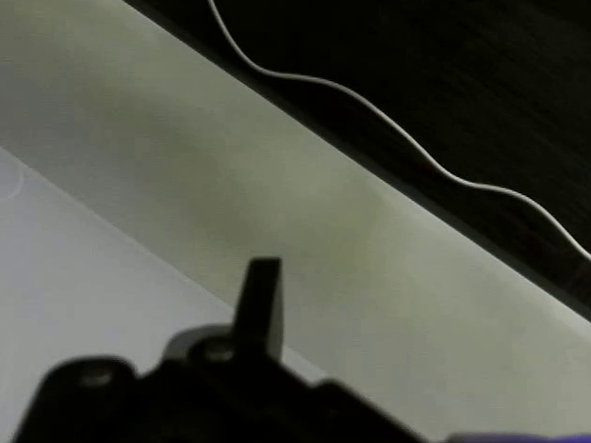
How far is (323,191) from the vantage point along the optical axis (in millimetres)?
964

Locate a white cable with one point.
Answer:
(424, 154)

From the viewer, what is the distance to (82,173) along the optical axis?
57.9 centimetres

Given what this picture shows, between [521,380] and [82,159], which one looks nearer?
[82,159]

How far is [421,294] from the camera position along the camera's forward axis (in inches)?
32.93

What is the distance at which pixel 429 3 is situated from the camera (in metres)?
1.260

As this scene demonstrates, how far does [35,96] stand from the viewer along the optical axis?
2.149ft

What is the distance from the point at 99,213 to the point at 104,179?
0.211ft

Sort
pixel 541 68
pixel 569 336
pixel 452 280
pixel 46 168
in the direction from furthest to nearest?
pixel 541 68 → pixel 569 336 → pixel 452 280 → pixel 46 168

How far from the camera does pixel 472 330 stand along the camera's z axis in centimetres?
83.3

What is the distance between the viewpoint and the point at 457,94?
1290 millimetres

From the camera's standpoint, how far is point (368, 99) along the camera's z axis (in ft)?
4.359

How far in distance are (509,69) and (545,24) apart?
0.325 ft

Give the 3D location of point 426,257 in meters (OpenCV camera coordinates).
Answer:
(0.189, 0.052, 0.986)

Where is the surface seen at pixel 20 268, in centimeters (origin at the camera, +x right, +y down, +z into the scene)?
(-16.0, 2.7, 41.6)

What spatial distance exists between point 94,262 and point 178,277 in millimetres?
70

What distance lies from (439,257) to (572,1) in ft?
1.845

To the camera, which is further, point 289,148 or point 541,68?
point 541,68
